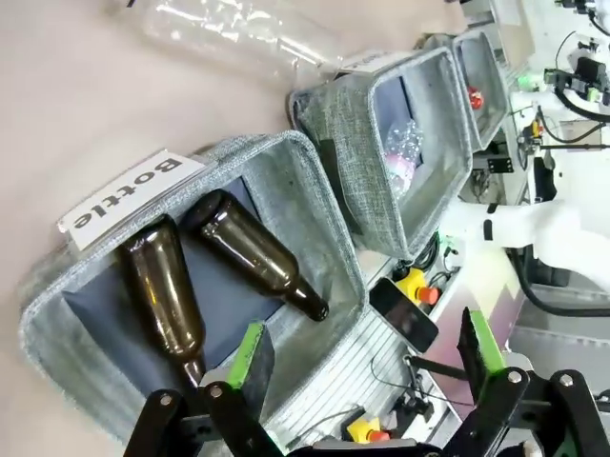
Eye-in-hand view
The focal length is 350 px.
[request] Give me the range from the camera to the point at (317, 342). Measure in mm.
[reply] 367 millimeters.
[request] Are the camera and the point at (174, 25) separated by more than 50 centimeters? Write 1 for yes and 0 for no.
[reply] 0
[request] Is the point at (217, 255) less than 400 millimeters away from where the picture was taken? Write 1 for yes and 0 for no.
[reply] 1
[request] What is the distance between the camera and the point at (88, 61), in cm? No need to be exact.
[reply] 23 centimeters.
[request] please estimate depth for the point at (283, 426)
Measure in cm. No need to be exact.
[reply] 59 centimeters.
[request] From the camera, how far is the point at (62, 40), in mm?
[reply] 210 millimeters.
